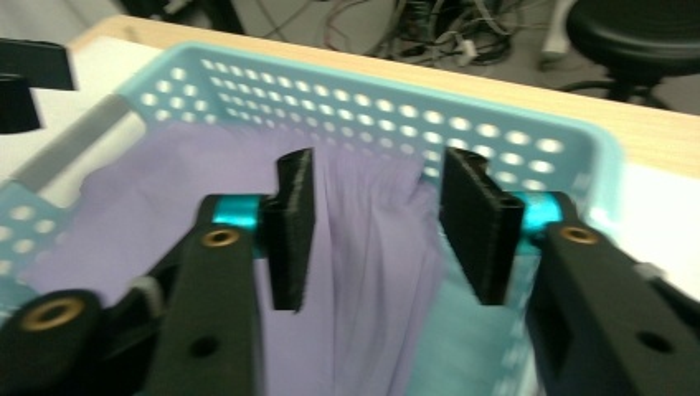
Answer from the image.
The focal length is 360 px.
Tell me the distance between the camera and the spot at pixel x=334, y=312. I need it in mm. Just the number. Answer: 215
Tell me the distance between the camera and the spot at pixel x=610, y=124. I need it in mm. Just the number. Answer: 280
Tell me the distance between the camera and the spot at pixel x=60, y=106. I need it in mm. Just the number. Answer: 412
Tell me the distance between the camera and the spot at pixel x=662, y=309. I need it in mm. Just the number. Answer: 56
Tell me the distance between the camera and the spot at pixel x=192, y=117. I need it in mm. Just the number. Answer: 290
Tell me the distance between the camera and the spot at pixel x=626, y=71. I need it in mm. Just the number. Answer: 682
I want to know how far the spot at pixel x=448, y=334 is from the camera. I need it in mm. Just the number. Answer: 194
